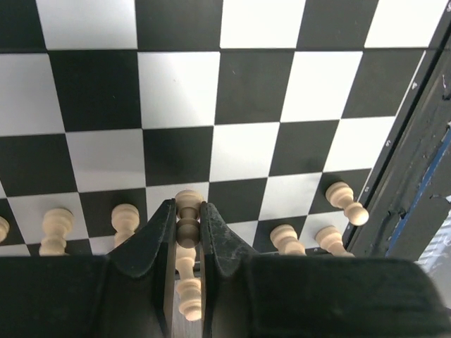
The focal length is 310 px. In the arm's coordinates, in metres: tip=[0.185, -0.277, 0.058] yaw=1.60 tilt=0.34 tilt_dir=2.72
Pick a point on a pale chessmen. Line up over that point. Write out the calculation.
Pale chessmen: pixel (340, 193)
Where the gripper would land: (179, 180)
Error right in the image: about 0.100 m
Error up in the image: about -0.018 m
Image right, in the arm's axes = (cos(yaw), sin(yaw)) = (cos(1.60), sin(1.60)) = (-0.029, 1.000)
Image up, in the arm's axes = (-sin(yaw), cos(yaw)) = (-1.000, -0.029)
Move = error right * image right + error up * image up = 0.100 * (-0.029, 1.000) + (-0.018) * (-1.000, -0.029) = (0.015, 0.101) m
New position = tip + move = (0.185, -0.277) + (0.015, 0.101) = (0.200, -0.176) m
Distance to move = sqrt(0.015^2 + 0.101^2) = 0.102 m
Lined up before moving (within 0.02 m)? 0.102 >= 0.02, so no
